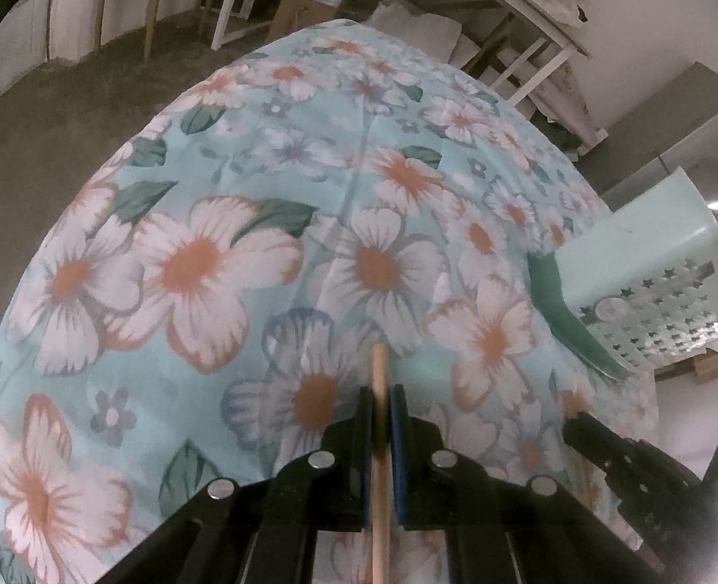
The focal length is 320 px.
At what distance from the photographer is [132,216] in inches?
4.00

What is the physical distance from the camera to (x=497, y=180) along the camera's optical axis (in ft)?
0.710

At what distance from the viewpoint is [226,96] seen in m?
0.153

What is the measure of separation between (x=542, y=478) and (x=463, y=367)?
7.7 cm

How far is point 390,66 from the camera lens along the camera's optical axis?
24.5 cm

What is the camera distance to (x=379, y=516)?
93 millimetres

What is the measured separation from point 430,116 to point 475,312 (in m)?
0.165

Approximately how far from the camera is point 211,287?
0.324ft

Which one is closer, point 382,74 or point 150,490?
point 150,490

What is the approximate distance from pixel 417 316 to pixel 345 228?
4.7 centimetres

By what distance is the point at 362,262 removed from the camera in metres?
0.125

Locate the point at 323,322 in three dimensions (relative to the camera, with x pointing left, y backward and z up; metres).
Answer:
(0.012, -0.113, -0.011)

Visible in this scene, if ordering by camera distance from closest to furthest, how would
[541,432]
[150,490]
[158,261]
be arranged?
[150,490] < [158,261] < [541,432]

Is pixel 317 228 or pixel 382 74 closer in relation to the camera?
pixel 317 228

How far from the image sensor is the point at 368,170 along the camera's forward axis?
0.530 feet

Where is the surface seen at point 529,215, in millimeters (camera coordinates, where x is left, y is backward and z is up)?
(-133, -224, 64)

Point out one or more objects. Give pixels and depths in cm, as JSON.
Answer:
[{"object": "thin wooden stick", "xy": [379, 497], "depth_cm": 9.7}]

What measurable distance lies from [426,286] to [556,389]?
114 mm
